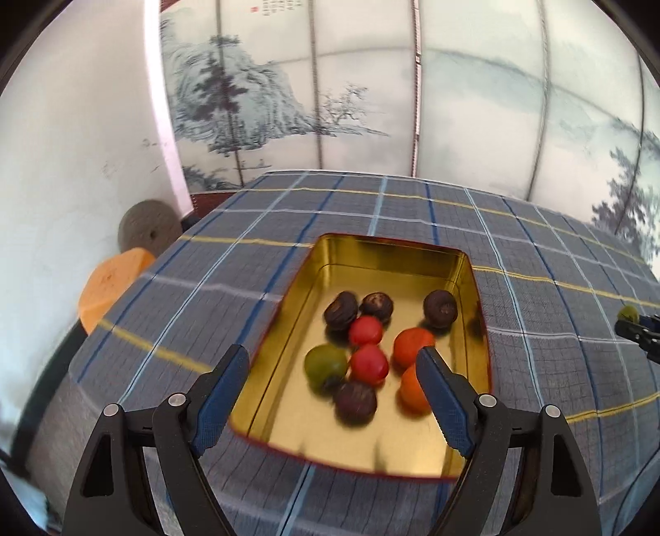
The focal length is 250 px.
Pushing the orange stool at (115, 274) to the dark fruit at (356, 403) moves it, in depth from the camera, closer
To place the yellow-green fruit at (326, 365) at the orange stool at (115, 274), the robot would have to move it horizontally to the left in the image.
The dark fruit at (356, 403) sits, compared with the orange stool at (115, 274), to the right in the photo.
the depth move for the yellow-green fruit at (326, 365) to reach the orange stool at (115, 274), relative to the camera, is farther
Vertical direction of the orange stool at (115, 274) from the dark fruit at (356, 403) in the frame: up
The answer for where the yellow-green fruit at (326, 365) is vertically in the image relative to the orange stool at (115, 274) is down.
